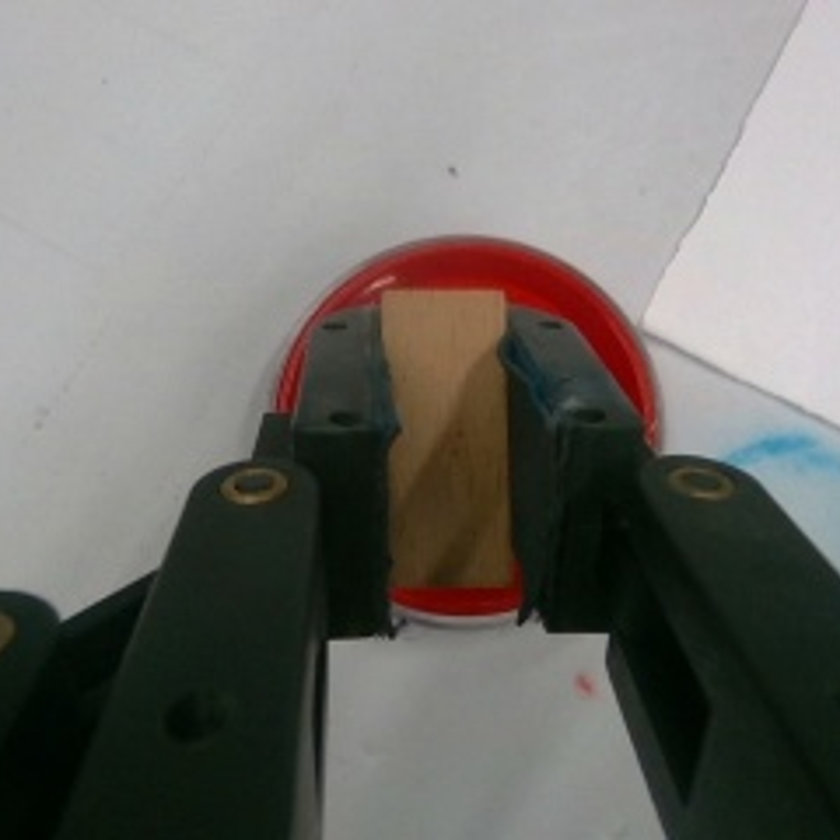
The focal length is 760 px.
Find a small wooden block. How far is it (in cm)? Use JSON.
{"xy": [439, 323], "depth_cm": 9.9}
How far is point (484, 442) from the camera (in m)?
0.099
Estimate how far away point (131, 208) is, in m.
0.178
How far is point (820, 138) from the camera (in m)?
0.171
